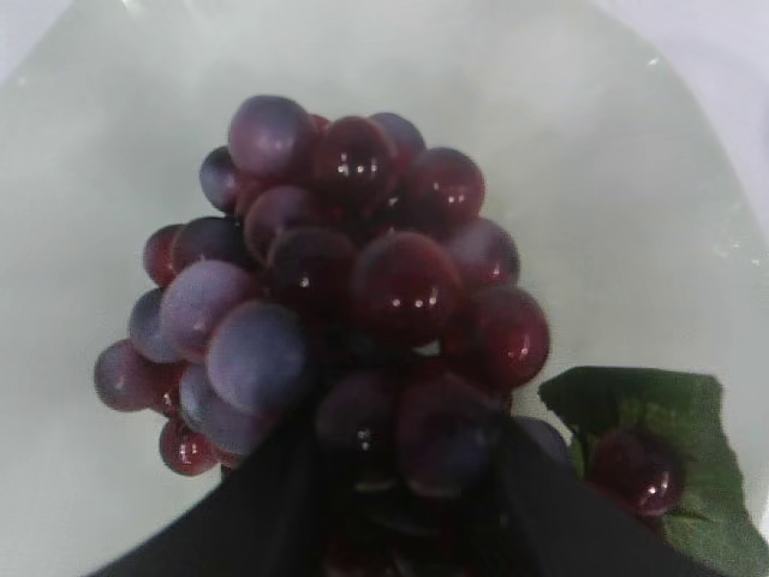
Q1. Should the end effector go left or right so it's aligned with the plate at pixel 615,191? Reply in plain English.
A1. With the gripper as reference, the plate at pixel 615,191 sits to the right.

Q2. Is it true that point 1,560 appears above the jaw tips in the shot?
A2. No.

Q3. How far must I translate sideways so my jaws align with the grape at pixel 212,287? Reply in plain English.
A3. The lateral move that lines the hand up with the grape at pixel 212,287 is 3.4 centimetres to the left.

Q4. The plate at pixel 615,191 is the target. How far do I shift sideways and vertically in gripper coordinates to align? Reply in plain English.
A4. To center the plate at pixel 615,191 on the tool axis, the gripper moves 7.0 centimetres to the right and 2.8 centimetres up.

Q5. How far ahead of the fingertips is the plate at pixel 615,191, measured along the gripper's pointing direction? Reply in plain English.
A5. Along where the gripper points, the separation between its tips and the plate at pixel 615,191 is 8.3 centimetres.

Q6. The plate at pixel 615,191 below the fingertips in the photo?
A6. No.

